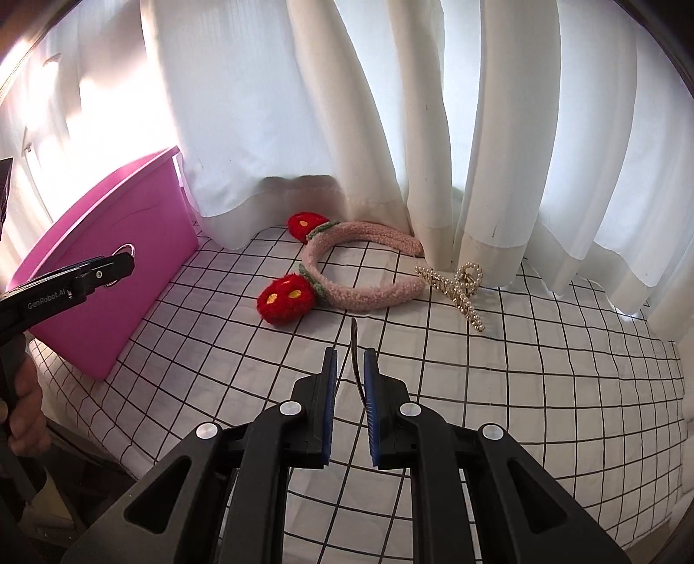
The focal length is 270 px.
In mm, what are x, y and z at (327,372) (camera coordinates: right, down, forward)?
(-8, 29, 99)

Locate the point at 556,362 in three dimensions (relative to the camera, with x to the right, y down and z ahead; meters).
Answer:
(0.242, 0.078, 0.235)

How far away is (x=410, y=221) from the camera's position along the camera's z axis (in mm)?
342

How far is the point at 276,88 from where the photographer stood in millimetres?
273

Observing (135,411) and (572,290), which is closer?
(135,411)

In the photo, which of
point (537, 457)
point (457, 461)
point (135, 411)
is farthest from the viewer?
point (135, 411)

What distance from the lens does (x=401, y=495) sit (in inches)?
6.88

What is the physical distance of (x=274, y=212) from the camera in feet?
1.39

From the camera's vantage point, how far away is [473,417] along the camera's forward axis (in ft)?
0.70

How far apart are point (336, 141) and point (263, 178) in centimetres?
16.2

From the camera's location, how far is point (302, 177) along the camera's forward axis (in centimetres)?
37.0

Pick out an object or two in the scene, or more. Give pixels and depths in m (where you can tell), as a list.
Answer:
- thin brown hair clip (354,335)
- checked tablecloth (521,391): 0.223 m
- pink bin (153,238): 0.310 m

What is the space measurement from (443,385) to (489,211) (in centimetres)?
18.3

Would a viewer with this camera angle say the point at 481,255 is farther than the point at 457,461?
Yes

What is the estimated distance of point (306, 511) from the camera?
0.17m

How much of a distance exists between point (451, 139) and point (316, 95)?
162mm

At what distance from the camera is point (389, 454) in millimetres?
64

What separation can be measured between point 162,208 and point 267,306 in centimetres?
23.7
